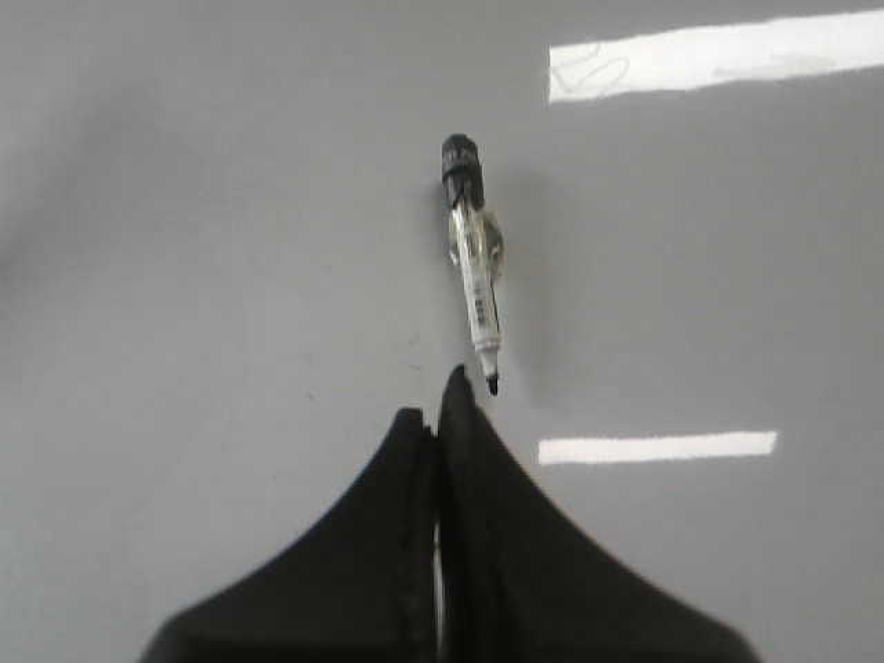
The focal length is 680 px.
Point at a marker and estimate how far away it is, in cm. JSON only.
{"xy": [474, 234], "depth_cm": 35.6}
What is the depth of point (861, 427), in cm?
33.3
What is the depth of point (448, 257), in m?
0.375
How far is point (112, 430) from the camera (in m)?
0.365
